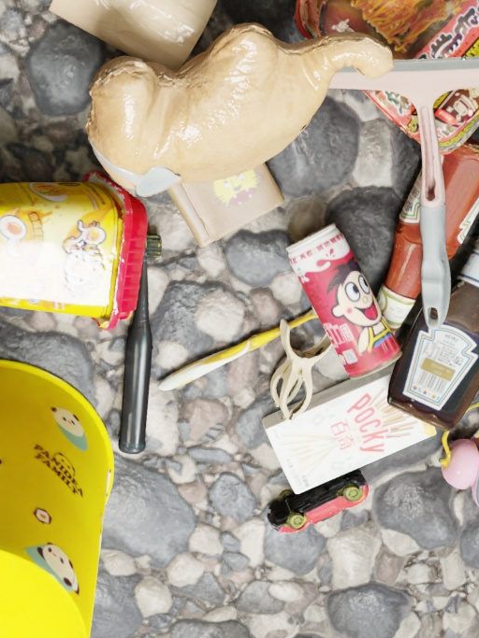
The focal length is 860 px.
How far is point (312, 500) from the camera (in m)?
0.850
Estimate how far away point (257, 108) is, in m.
0.598
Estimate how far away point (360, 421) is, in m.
0.838
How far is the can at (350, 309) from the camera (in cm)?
76.6
